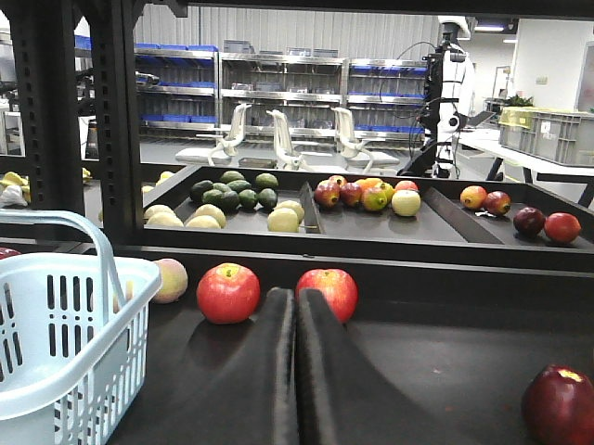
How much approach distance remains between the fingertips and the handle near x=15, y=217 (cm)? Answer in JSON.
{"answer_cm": 27}

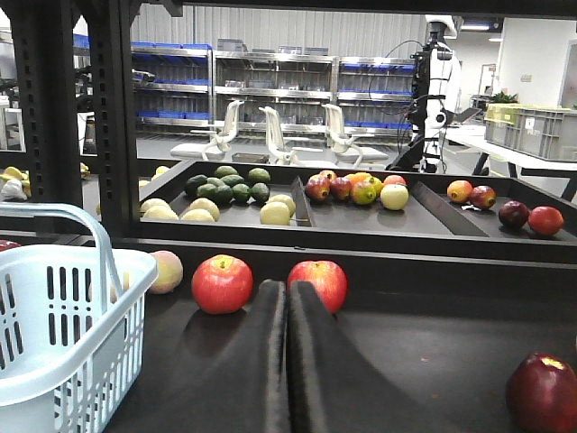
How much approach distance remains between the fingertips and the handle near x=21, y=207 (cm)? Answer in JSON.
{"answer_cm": 27}

